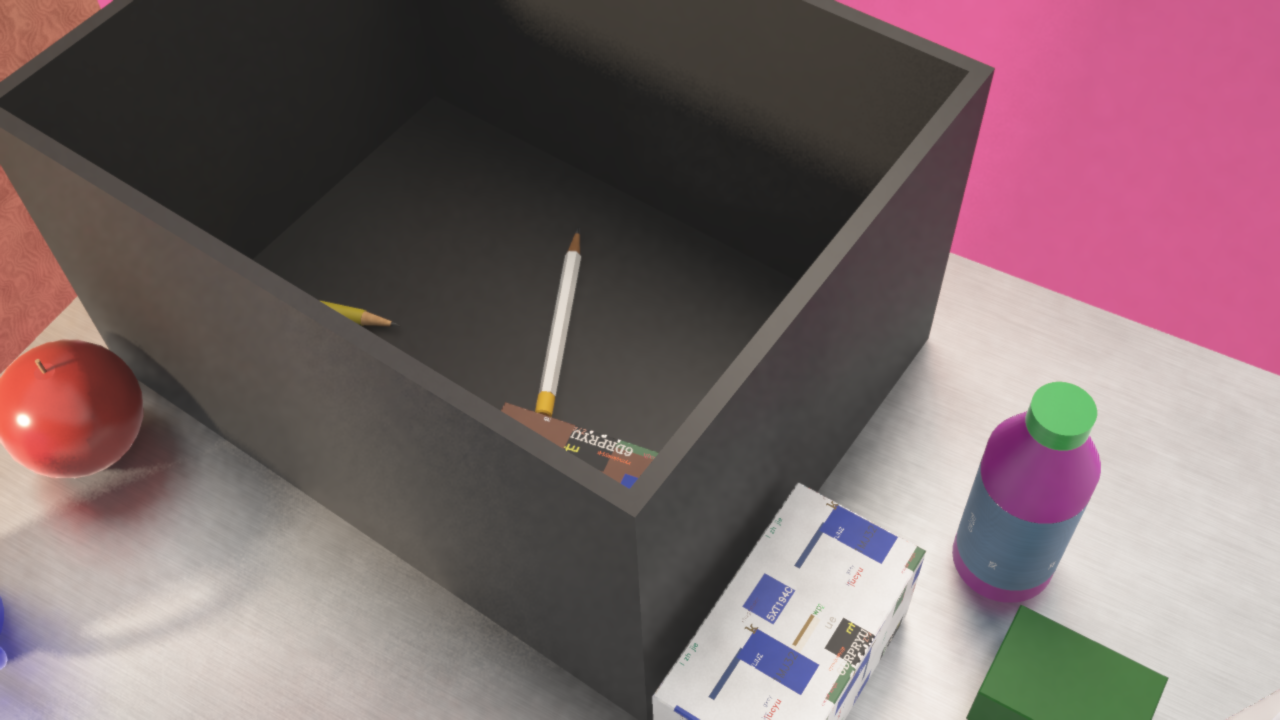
Going straight from the pencil located at x=559, y=329 to the block located at x=1063, y=677 covers 35.2 cm.
The distance of the bottle located at x=1029, y=495 from the spot at pixel x=255, y=176 is about 50.3 cm.
Comparing the pencil located at x=559, y=329 with the block located at x=1063, y=677, the object at greater depth is the pencil.
From the viewpoint of this photo, the bottle located at x=1029, y=495 is 64.7 cm away.
